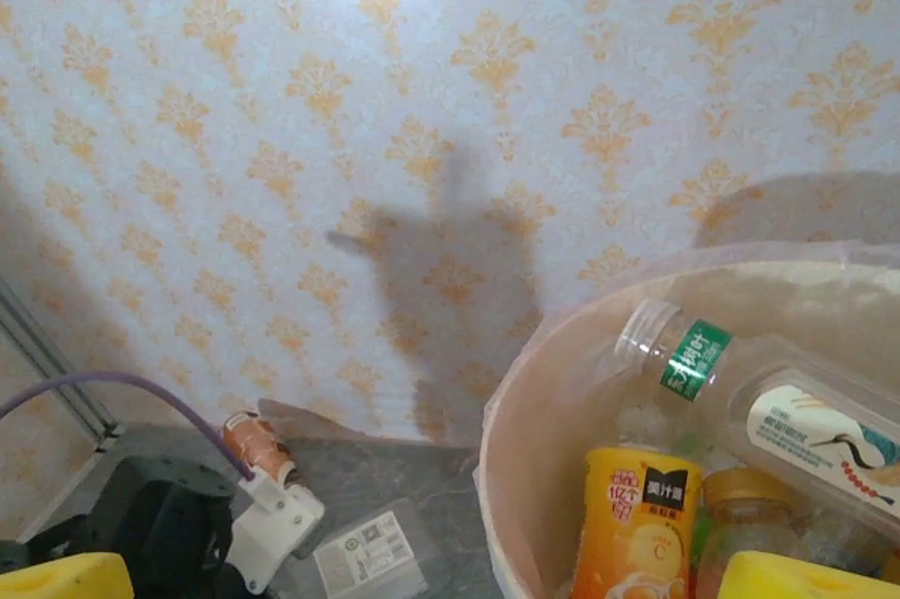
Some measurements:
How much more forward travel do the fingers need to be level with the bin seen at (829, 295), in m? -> 0.232
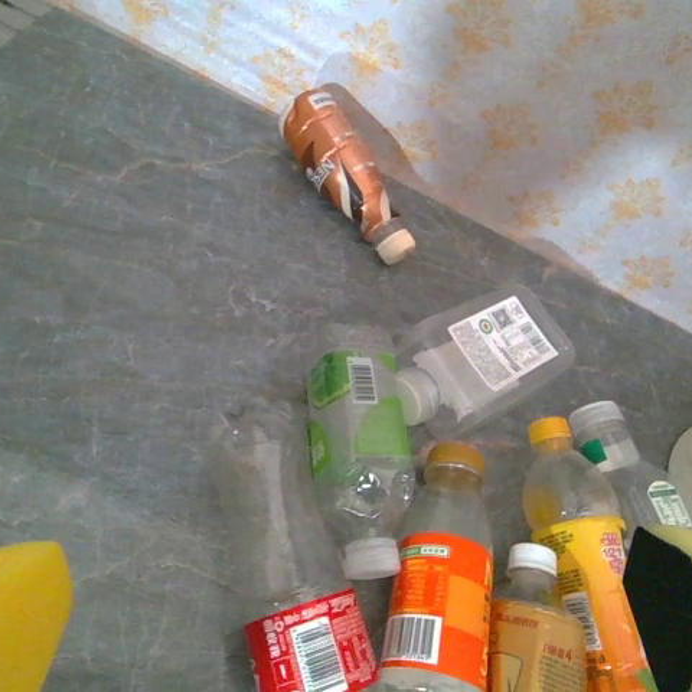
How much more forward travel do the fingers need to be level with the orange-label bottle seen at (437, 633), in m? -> 0.134
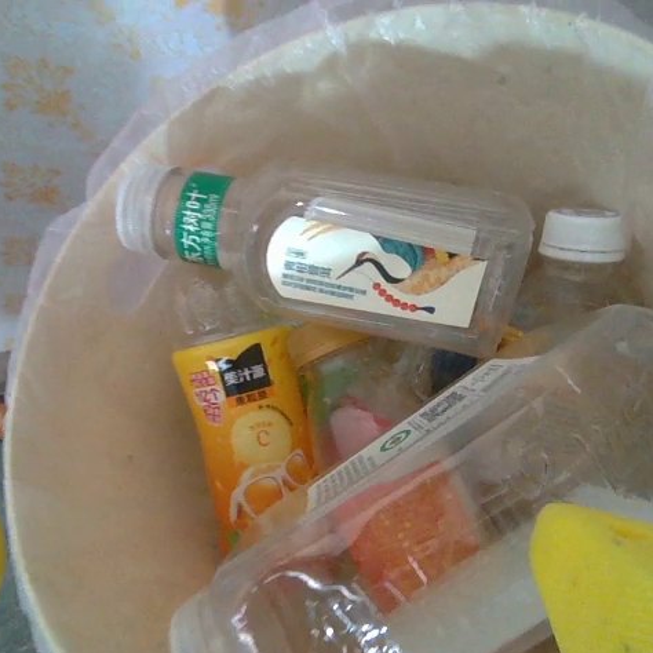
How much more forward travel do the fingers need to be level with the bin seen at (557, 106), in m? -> 0.144
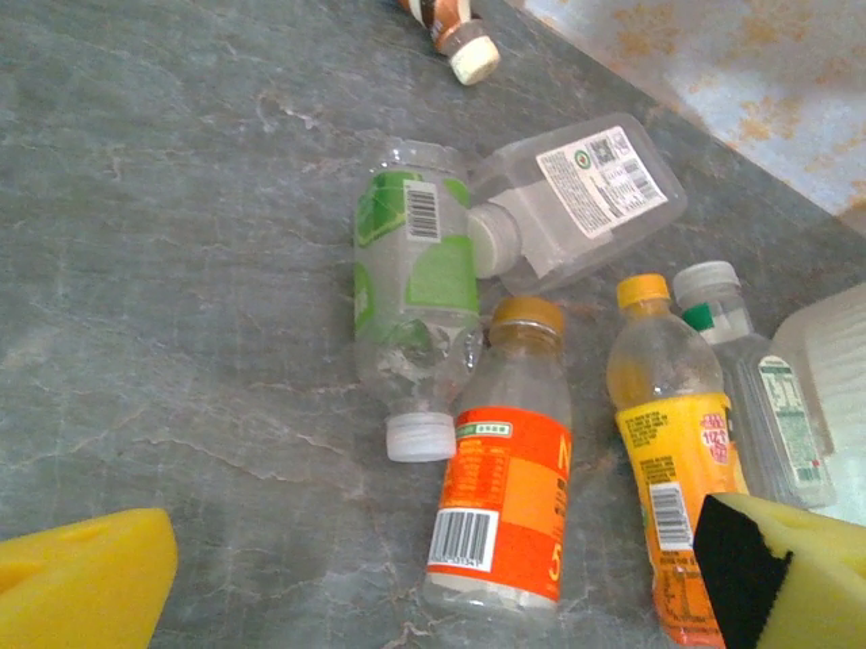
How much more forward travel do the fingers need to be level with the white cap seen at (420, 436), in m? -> 0.124
